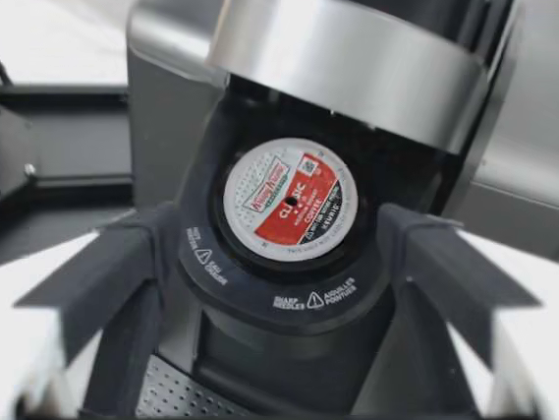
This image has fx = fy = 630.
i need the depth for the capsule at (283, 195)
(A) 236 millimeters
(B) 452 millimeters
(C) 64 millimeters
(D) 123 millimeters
A

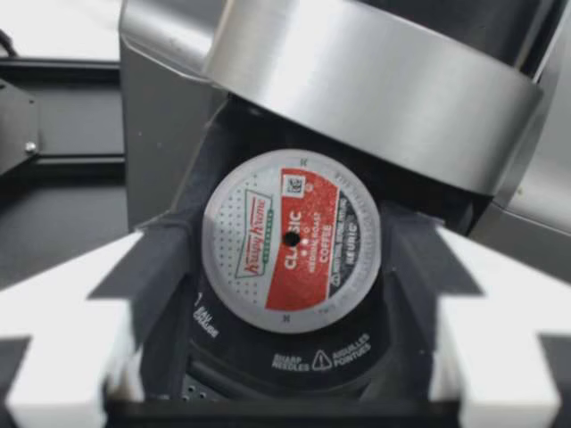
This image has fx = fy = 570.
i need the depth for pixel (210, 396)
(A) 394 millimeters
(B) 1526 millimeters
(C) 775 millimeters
A

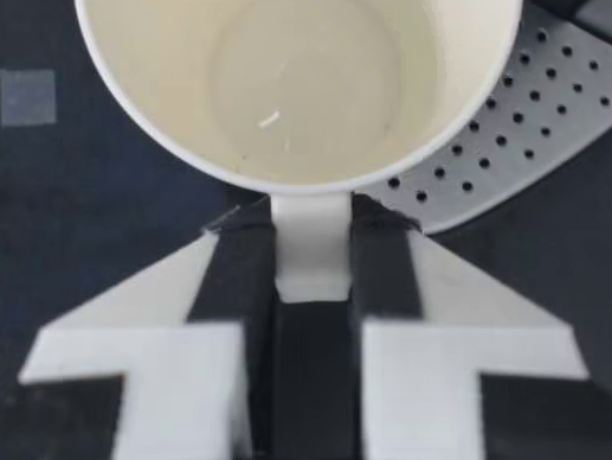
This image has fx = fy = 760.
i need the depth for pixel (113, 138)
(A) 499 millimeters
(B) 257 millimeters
B

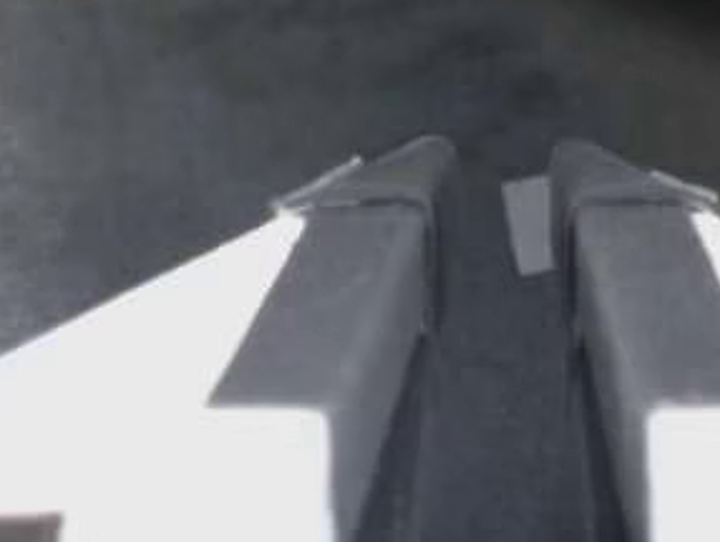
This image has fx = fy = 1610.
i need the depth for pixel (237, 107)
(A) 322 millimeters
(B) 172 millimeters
A

